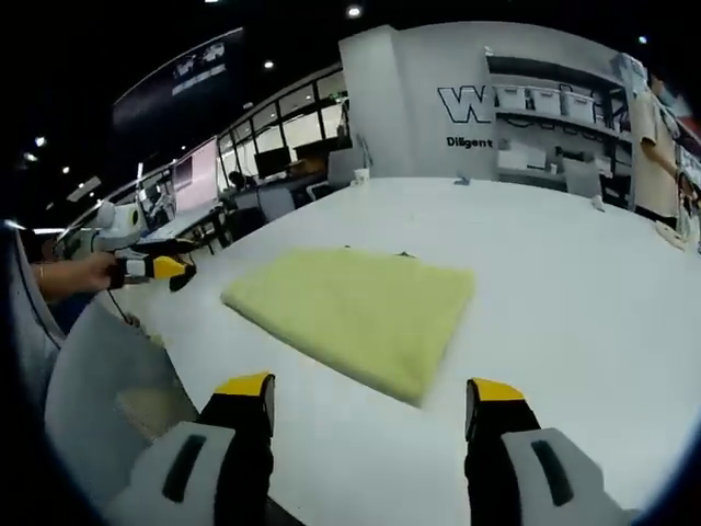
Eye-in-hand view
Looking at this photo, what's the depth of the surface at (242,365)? approximately 23.5 cm
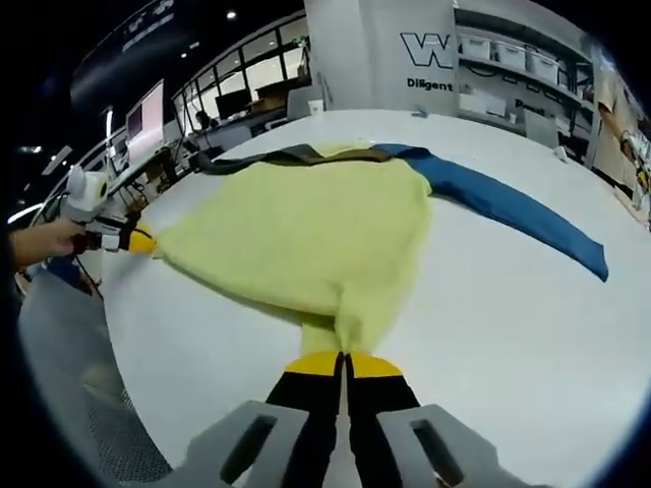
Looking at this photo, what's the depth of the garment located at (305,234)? approximately 21.3 cm
